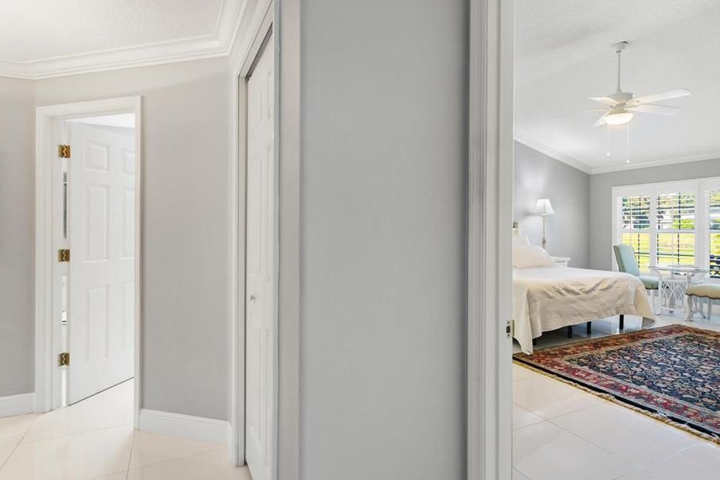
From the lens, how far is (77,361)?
320 centimetres

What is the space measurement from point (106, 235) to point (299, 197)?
110 inches

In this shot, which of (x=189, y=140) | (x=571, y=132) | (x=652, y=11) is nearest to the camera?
(x=189, y=140)

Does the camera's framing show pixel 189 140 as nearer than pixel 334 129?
No

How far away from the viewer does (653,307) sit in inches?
246

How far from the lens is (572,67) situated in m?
4.39

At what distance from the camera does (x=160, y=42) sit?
101 inches

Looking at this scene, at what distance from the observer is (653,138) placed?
19.2 feet

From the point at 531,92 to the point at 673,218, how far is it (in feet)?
11.4

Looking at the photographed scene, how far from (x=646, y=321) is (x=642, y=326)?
3.4 inches

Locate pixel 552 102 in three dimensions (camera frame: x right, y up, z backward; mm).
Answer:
(2424, 1734, -5349)

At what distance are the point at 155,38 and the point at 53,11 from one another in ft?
1.54

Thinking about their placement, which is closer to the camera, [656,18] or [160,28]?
[160,28]

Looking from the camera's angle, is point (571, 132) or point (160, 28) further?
point (571, 132)

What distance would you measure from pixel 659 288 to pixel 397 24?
6.38 metres

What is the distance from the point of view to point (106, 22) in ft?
7.60

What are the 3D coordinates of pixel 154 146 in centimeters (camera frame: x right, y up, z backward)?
(-124, 57, -268)

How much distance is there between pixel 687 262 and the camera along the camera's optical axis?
250 inches

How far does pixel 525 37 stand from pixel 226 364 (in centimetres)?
353

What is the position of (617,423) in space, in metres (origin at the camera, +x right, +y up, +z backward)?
(1.62, -1.15, -2.70)

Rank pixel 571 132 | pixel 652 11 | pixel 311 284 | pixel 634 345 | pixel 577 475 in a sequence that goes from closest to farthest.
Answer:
1. pixel 311 284
2. pixel 577 475
3. pixel 652 11
4. pixel 634 345
5. pixel 571 132

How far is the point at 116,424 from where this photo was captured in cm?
283

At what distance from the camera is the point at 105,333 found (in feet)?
11.3
